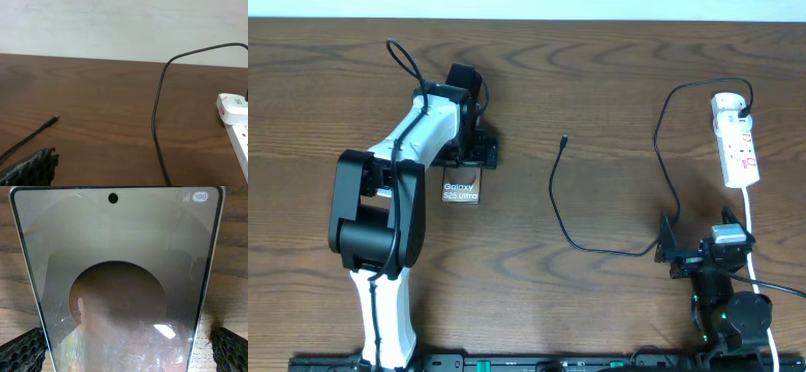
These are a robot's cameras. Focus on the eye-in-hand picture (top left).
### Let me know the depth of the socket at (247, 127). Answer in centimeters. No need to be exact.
31cm

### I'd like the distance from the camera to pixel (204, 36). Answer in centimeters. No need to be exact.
54cm

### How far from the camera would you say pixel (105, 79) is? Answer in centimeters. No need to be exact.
52cm

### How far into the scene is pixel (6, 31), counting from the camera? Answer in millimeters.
650mm

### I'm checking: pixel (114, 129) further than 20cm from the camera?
Yep

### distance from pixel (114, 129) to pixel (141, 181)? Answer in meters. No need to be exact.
0.11m

